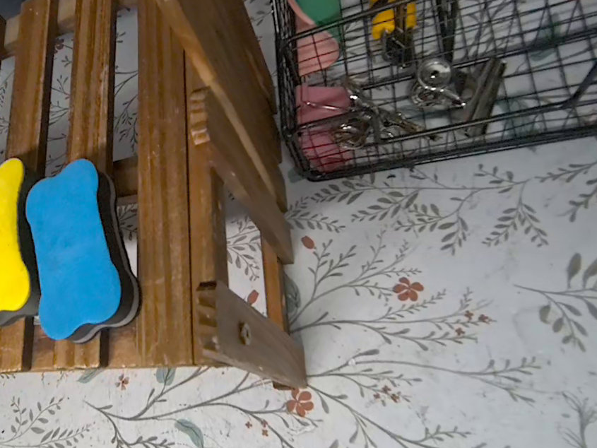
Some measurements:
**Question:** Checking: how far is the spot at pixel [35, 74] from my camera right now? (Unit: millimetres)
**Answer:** 243

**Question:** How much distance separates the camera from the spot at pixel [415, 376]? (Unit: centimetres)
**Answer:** 31.1

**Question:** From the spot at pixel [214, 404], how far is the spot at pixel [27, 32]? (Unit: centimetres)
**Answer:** 25.3

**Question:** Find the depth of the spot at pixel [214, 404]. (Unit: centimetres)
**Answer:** 31.8

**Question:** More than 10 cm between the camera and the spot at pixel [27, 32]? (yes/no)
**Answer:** yes

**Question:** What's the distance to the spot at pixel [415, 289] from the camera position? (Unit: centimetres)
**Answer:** 32.8

